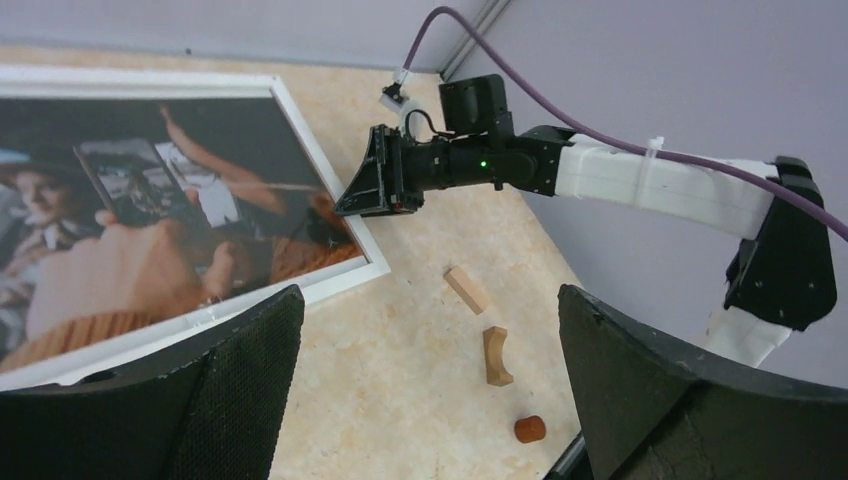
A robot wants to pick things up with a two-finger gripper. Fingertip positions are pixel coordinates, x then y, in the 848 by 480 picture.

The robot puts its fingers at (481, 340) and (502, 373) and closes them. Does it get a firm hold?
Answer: No

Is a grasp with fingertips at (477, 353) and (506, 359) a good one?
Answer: Yes

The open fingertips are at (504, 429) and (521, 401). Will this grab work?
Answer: No

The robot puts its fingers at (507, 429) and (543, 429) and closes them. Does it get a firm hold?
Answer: Yes

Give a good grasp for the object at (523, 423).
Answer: [[519, 411], [532, 450]]

